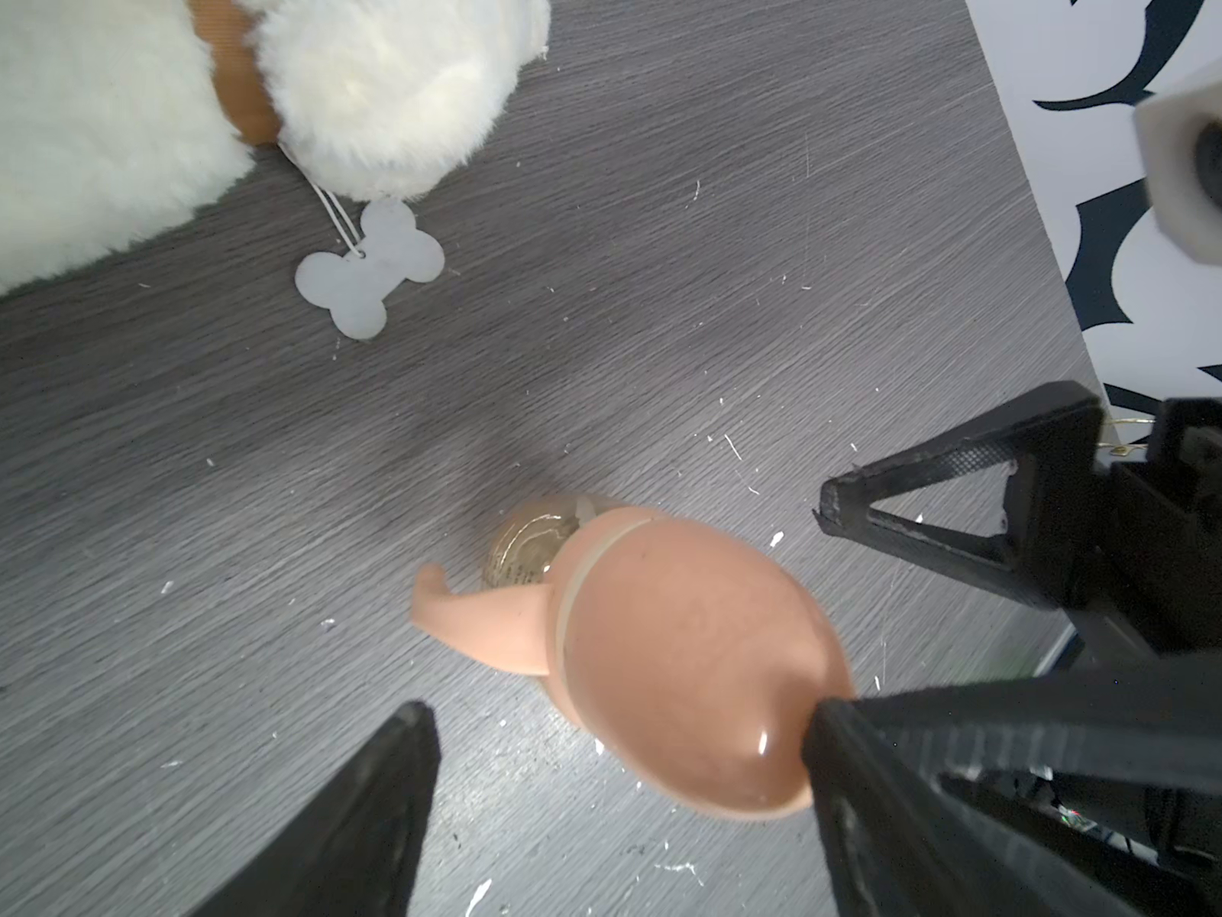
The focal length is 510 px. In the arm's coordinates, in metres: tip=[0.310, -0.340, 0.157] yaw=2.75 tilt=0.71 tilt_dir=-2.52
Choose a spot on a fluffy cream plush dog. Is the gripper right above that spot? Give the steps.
Fluffy cream plush dog: pixel (50, 135)
Going straight down, the gripper lands at: (559, 681)
Gap right in the image ≈ -0.118 m
Gap up in the image ≈ 0.124 m
Image right, in the arm's axes = (cos(yaw), sin(yaw)) = (cos(2.75), sin(2.75)) = (-0.924, 0.382)
Image up, in the arm's axes = (-sin(yaw), cos(yaw)) = (-0.382, -0.924)
Move = gap right * image right + gap up * image up = -0.118 * (-0.924, 0.382) + 0.124 * (-0.382, -0.924) = (0.062, -0.160) m
New position = tip + move = (0.310, -0.340) + (0.062, -0.160) = (0.372, -0.500) m
Length of the move = sqrt(0.062^2 + (-0.160)^2) = 0.172 m
Lined up (within 0.02 m)? 0.172 >= 0.02, so no
